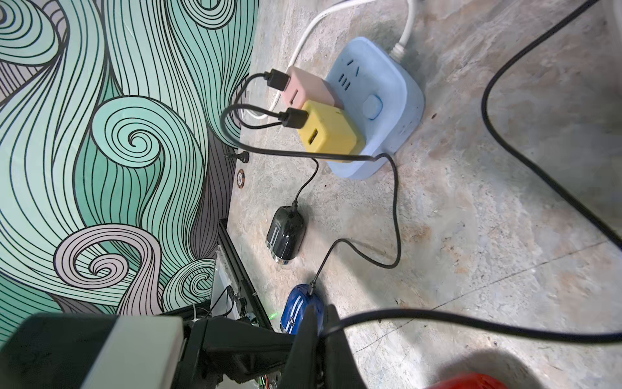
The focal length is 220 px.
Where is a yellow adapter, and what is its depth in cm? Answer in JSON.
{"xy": [329, 134], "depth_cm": 15.8}
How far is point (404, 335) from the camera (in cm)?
18.1
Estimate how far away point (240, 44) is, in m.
0.46
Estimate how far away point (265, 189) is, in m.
0.39
